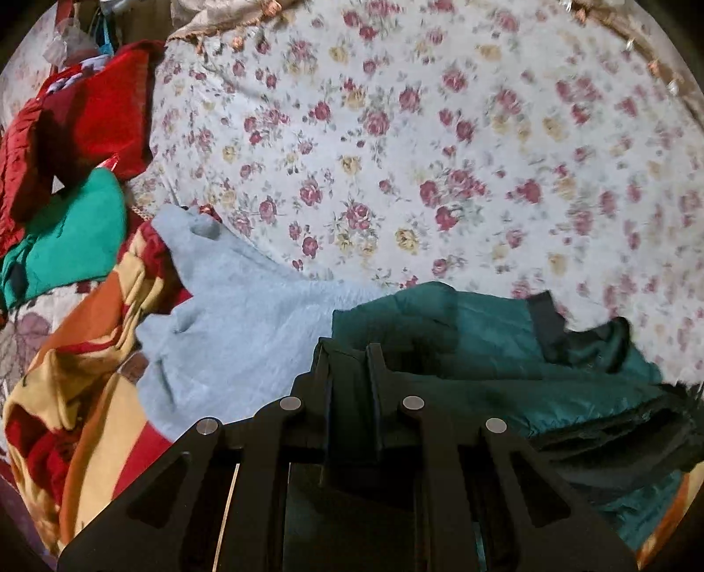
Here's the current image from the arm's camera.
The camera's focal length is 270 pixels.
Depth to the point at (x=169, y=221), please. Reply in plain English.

Estimated at 27 cm.

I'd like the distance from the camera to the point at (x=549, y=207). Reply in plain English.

Close to 22 cm.

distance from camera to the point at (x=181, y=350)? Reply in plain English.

It's about 24 cm away.

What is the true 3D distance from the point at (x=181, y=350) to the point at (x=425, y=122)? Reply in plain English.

Estimated: 35 cm.

